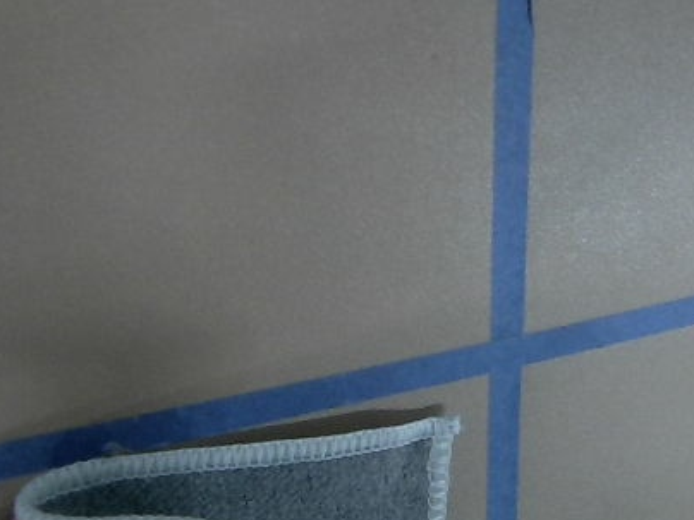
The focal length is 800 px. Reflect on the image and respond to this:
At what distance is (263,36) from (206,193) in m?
0.037

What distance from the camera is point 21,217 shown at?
0.171m

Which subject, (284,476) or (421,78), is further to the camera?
(284,476)

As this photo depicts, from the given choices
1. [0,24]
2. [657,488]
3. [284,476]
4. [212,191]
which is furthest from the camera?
[657,488]

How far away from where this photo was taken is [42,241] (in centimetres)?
17.4

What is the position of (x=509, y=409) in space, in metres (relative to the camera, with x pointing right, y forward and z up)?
(0.046, 0.228, -0.043)

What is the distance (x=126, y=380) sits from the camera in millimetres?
191

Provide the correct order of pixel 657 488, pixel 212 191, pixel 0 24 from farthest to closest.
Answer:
pixel 657 488 → pixel 212 191 → pixel 0 24

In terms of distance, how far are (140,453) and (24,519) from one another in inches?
1.32

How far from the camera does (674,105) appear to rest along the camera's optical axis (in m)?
0.207

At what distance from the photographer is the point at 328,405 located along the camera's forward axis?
0.209m

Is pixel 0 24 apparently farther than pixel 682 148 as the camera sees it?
No

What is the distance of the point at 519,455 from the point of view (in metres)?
0.235

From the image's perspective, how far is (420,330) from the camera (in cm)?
20.9

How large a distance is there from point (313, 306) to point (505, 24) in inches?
3.25

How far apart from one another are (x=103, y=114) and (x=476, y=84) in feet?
0.279

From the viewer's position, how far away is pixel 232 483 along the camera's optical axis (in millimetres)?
203

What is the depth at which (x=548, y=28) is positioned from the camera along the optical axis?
189 mm

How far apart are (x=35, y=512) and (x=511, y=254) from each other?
4.90 inches

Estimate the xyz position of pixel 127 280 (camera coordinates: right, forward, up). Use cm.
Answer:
(-4.9, 18.3, -0.4)

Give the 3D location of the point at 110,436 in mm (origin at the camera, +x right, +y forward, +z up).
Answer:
(-55, 195, -41)

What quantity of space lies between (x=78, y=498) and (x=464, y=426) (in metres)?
0.101

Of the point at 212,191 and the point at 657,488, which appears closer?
the point at 212,191
